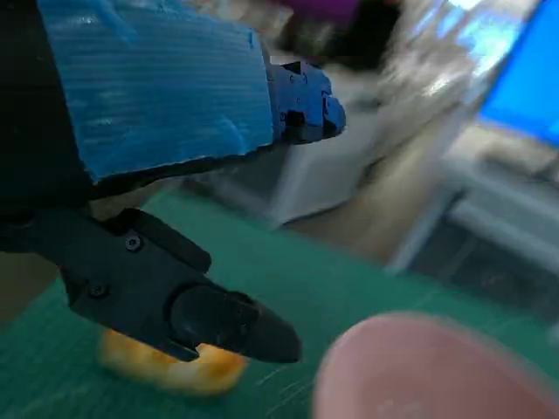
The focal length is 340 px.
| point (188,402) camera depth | 0.25 m |
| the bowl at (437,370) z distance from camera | 0.26 m |
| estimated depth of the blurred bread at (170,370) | 0.24 m |
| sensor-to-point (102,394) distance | 0.23 m |
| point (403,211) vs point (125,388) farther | point (403,211) |
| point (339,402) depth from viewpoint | 0.22 m |
